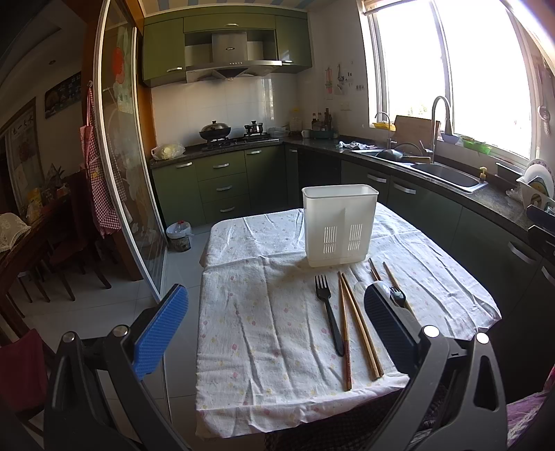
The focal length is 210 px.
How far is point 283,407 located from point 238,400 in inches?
2.47

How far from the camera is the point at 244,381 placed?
0.765 ft

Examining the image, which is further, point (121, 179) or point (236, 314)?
point (121, 179)

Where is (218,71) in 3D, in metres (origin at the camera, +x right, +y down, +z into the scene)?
(-0.556, -1.508, 1.612)

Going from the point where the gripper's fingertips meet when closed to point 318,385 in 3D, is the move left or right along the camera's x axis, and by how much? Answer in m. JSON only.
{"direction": "right", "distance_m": 0.056}

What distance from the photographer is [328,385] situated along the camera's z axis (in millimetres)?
218

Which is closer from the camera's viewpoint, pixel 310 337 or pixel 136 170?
pixel 310 337

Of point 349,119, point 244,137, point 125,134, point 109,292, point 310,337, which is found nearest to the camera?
point 310,337

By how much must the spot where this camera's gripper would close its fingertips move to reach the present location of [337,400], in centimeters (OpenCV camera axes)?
(7.3, 17.1, 5.4)

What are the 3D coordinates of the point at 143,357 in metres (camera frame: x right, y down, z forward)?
(-0.053, 0.052, 0.062)

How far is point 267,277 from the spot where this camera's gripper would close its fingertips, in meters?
0.303

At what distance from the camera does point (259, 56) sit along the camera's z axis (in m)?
1.883

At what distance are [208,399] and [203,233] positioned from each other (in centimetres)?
197.1

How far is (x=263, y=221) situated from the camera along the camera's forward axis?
64.4 centimetres

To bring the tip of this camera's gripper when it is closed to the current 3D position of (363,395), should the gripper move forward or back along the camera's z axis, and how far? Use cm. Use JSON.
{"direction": "forward", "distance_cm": 5.5}

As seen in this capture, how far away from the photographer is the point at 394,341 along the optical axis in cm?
7.1

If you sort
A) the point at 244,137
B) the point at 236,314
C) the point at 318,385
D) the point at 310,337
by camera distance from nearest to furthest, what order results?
the point at 318,385 < the point at 310,337 < the point at 236,314 < the point at 244,137

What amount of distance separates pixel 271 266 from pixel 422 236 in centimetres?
42.9

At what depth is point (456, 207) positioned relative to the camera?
586 millimetres

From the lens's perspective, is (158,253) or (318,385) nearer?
(318,385)

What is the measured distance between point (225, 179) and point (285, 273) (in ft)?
5.401

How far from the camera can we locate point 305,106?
2236mm

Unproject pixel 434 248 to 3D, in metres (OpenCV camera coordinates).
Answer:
(0.414, 0.055, 0.442)

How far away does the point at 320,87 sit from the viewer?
190.0 centimetres

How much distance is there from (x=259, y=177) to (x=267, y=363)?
1.891 meters

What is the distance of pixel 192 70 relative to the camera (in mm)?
1414

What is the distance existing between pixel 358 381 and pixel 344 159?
3.915 feet
